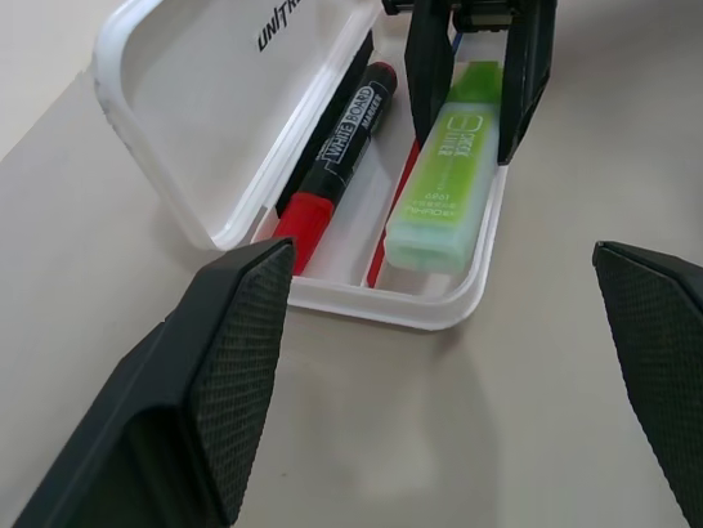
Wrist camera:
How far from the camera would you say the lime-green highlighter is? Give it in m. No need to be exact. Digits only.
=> 0.16
